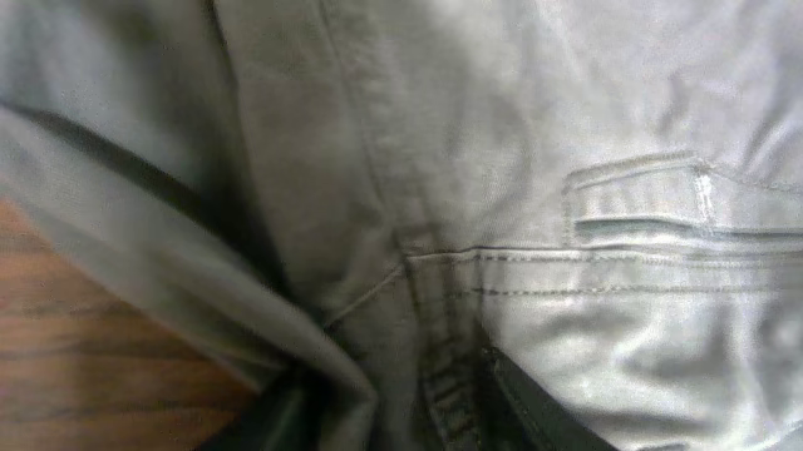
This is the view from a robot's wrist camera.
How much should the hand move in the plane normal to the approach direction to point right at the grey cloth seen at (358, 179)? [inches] 0.4 in to the left / 1.5 in up.
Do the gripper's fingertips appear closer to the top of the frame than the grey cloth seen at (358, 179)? No.
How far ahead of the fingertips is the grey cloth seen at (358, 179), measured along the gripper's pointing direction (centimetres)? 2.3 cm.
